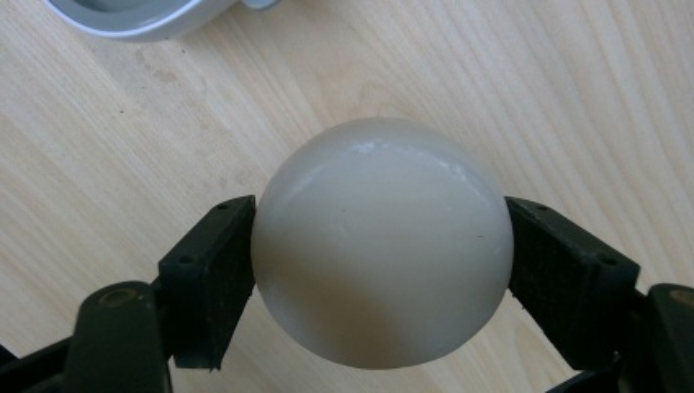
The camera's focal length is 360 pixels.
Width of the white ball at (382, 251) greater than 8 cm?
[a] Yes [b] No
b
